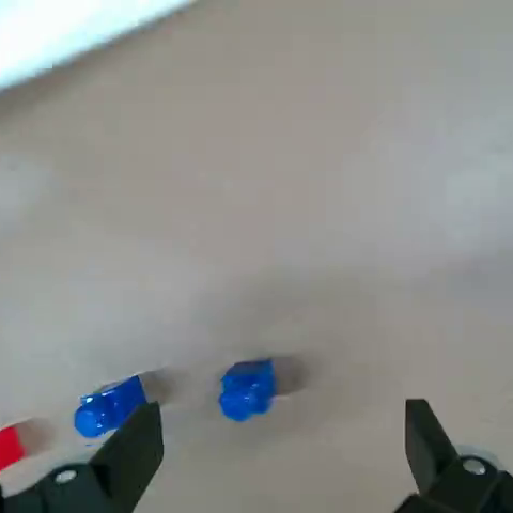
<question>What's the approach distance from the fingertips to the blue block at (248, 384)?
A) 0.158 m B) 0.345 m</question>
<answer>A</answer>
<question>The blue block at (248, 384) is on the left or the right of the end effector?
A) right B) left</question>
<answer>B</answer>
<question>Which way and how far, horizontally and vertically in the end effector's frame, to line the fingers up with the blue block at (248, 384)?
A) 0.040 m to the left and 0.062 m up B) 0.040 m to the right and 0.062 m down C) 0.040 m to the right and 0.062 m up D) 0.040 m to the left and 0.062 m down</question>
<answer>D</answer>
